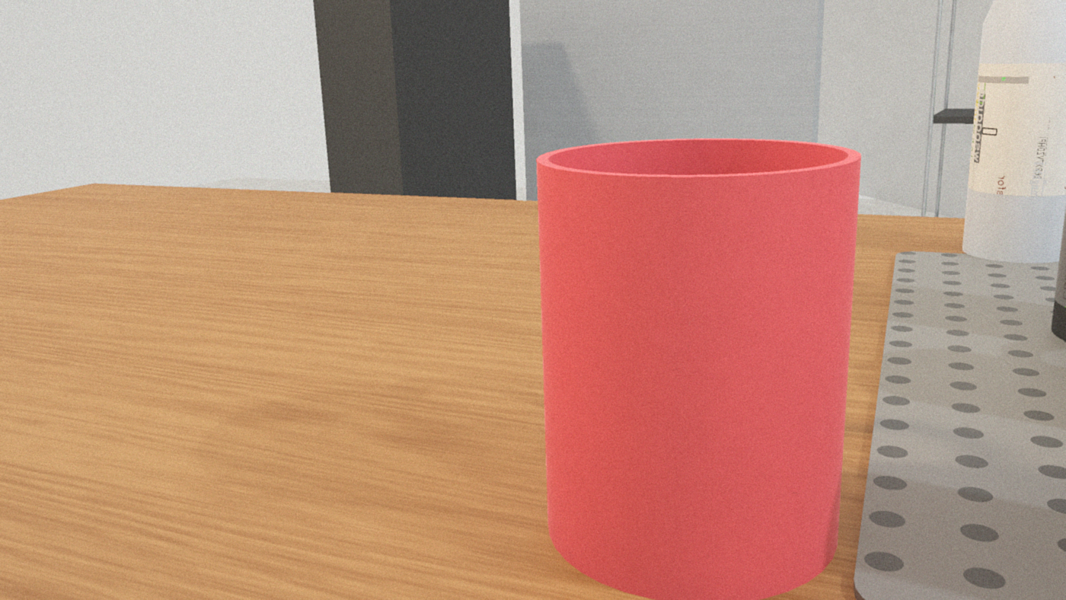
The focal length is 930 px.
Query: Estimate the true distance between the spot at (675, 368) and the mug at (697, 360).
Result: 0.005 metres
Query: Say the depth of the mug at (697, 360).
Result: 0.216 metres
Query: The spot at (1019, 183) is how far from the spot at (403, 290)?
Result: 0.366 metres
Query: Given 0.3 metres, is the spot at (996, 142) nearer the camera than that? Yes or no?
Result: no
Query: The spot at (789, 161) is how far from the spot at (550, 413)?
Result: 0.100 metres
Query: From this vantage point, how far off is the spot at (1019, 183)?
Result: 0.540 metres
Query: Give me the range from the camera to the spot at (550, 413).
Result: 0.252 metres
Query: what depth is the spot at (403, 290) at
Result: 0.546 metres
